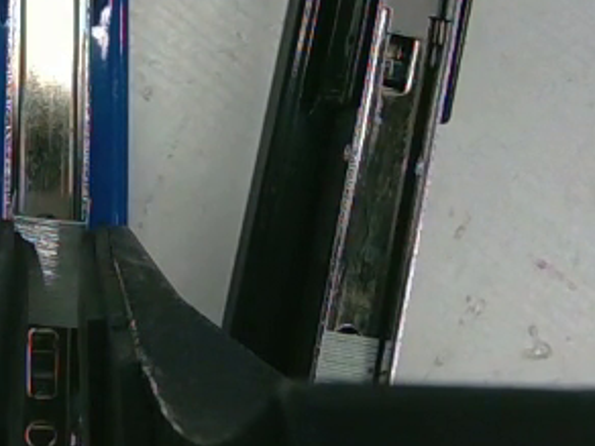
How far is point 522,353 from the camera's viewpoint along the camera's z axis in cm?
22.1

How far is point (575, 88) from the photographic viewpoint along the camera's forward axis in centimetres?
21.5

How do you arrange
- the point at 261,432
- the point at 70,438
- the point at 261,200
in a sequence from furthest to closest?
the point at 261,200
the point at 70,438
the point at 261,432

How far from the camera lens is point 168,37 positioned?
0.619ft

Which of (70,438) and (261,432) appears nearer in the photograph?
(261,432)

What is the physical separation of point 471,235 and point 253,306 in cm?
5.3

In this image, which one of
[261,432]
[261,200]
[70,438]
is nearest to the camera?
[261,432]

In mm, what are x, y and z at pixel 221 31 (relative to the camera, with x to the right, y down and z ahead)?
(-16, -41, 192)

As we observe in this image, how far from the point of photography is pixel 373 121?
0.572ft

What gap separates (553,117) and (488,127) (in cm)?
1.5

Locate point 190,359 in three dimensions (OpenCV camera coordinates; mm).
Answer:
(-11, 13, 89)

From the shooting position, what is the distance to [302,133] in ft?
0.621

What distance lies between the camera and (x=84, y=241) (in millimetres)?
152

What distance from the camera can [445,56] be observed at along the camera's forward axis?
0.177m

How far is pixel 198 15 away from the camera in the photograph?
0.190 meters

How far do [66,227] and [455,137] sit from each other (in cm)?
9.5

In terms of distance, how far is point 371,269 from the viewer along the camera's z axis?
0.179m

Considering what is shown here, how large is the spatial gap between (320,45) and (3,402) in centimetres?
10.5

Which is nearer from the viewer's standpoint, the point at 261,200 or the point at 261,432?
the point at 261,432

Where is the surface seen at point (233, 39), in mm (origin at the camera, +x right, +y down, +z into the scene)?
(-14, -40, 193)

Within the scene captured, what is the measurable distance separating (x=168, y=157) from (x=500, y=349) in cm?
8.7

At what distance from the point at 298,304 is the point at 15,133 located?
67 mm
